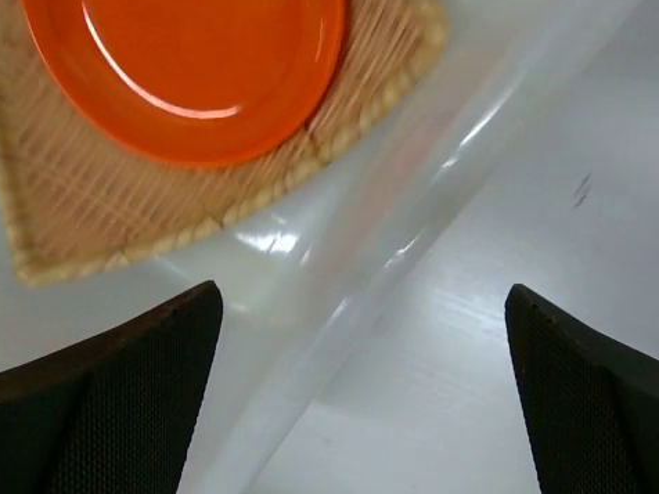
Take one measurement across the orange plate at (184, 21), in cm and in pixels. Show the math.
Actual size ≈ 14.6 cm
Edge pixels: (29, 32), (346, 32)
Size in pixels = 346 - 29 = 317 px
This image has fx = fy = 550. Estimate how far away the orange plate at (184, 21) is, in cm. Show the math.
Distance from the camera = focal length * actual size / size in pixels = 550 * 14.6 / 317 = 25.3 cm
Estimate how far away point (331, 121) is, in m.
0.248
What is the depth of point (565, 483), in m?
0.100
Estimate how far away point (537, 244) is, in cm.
29.1
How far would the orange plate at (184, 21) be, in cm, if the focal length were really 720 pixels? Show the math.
Distance from the camera = focal length * actual size / size in pixels = 720 * 14.6 / 317 = 33.2 cm
